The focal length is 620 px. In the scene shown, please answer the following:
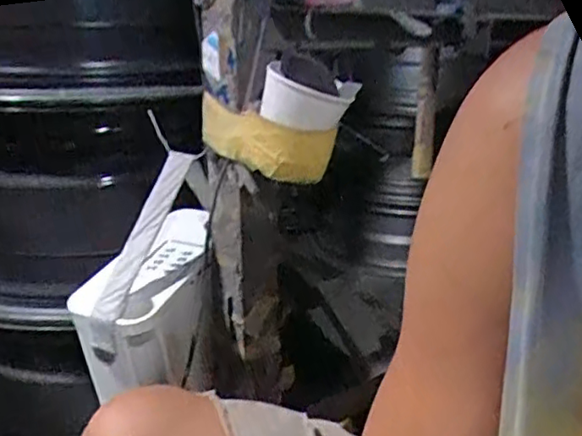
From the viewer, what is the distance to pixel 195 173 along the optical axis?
0.648 m

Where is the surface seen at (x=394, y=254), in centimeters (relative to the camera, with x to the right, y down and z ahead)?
(21.5, 7.6, 128.1)

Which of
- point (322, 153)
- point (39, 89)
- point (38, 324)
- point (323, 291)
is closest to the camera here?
point (322, 153)

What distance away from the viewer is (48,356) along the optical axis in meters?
0.832

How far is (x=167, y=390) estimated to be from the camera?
0.429 metres

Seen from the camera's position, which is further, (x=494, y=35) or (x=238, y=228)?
(x=494, y=35)

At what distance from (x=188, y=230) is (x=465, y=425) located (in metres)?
0.494

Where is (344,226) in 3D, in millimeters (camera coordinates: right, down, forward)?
(100, 17, 1149)

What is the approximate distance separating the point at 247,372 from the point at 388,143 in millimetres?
569

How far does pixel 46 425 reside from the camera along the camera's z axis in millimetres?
888

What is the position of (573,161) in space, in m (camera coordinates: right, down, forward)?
(0.095, -0.019, 0.207)

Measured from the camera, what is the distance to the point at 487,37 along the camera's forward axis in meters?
0.727

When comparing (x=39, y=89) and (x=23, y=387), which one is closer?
(x=39, y=89)

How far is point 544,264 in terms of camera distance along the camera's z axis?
216mm

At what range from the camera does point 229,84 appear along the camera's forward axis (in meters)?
0.591

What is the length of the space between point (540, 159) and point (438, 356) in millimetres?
94

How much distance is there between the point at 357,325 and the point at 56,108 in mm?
790

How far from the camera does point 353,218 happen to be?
1152 mm

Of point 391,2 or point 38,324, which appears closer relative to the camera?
point 391,2

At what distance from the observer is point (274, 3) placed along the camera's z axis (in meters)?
0.576

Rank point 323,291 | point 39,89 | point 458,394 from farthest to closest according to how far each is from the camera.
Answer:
point 323,291 > point 39,89 > point 458,394

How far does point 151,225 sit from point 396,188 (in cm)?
68.1

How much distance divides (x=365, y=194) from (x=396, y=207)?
0.111 m
